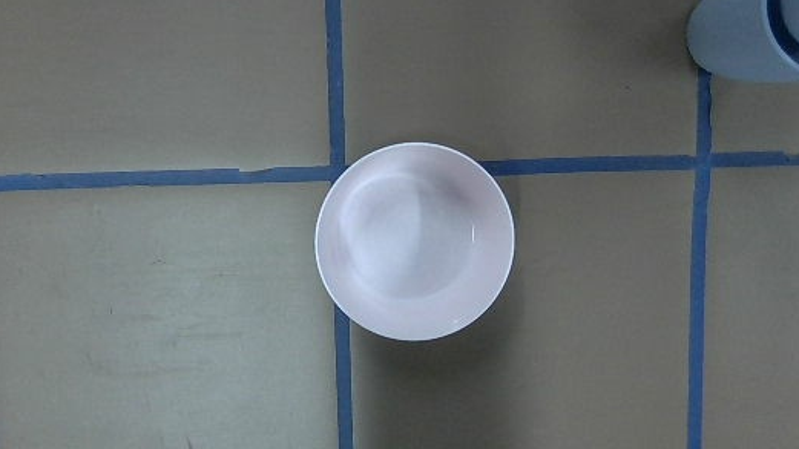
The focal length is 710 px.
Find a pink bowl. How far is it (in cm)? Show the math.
Position in the image: (413, 241)
Edge pixels: (315, 242), (514, 242)
Size in the image = 514 - 315 = 199 px
Real size ~ 12.2 cm
Depth = focal length * real size / size in the image = 710 * 12.2 / 199 = 43.5 cm
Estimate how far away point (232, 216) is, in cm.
46.4
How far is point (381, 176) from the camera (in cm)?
45.4
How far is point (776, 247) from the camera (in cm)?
47.6
